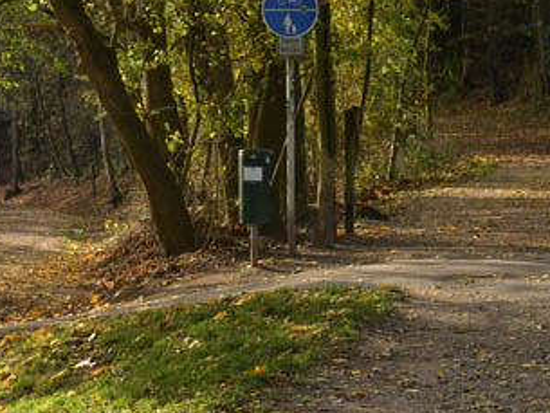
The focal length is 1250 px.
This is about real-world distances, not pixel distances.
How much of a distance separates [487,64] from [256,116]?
44046mm

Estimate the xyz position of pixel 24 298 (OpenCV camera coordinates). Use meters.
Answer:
(-3.96, 1.47, 19.51)

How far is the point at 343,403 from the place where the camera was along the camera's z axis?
8.25 meters

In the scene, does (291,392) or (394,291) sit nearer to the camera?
(291,392)

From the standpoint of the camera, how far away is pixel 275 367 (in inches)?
355

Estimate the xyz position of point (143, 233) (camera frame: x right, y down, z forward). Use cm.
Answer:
(-222, 46, 2108)

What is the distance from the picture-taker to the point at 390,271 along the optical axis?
507 inches

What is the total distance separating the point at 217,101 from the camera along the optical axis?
17.1 meters

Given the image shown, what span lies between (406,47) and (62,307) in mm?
13468

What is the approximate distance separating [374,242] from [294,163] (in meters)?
2.76

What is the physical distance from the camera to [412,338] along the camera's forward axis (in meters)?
9.77

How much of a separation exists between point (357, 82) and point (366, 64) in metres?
2.27

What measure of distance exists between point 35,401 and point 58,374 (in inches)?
31.0

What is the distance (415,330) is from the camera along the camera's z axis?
9974 millimetres

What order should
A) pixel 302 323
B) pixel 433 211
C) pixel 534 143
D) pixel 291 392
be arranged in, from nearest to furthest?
pixel 291 392
pixel 302 323
pixel 433 211
pixel 534 143

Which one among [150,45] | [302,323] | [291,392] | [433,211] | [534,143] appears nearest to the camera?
[291,392]

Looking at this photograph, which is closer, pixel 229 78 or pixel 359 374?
pixel 359 374

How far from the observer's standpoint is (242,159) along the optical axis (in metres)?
14.4

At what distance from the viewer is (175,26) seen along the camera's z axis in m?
16.3

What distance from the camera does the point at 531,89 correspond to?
55.6 meters

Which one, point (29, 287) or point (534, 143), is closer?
point (29, 287)

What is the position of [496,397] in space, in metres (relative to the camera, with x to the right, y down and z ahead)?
(1.38, 1.20, 8.23)

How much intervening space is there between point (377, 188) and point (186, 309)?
14002 mm
